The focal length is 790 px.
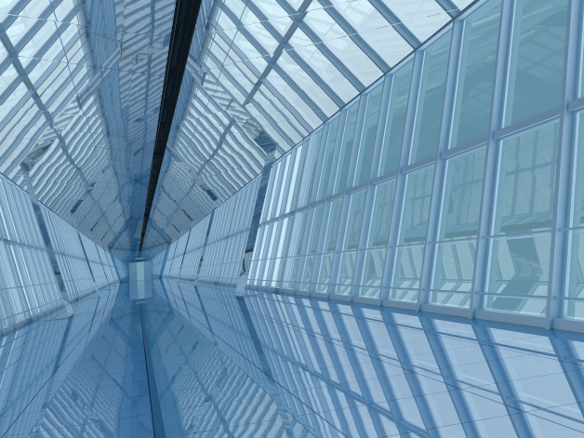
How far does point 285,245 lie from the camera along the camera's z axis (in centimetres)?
4030

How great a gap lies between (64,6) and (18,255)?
16.1 meters

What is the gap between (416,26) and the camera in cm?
1248

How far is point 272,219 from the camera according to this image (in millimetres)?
24696

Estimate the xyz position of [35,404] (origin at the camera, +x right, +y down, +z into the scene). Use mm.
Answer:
(-2181, 1494, 7600)

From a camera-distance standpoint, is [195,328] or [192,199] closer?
[195,328]

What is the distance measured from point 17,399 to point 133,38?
394cm

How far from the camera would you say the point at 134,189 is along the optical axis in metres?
27.8

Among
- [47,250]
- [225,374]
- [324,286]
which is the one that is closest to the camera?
[225,374]

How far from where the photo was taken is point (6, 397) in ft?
27.1

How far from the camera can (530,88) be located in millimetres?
37039

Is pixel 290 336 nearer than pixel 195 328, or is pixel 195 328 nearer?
pixel 290 336

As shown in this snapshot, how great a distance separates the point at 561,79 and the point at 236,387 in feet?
115

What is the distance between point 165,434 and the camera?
18.2 feet

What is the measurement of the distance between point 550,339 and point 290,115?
1211cm

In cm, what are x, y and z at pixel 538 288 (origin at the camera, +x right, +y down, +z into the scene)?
(1016, 276, 3390)

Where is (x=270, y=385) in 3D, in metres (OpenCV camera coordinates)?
(-0.16, 1.28, 7.01)

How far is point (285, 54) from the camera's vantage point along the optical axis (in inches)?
463

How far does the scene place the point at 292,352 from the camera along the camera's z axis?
9.06 metres

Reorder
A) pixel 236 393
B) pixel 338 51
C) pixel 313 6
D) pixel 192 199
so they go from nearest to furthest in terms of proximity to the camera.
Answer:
pixel 236 393 → pixel 313 6 → pixel 338 51 → pixel 192 199

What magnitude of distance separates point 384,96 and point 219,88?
4880 mm

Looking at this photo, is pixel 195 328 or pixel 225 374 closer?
pixel 225 374

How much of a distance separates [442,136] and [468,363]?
6267 mm
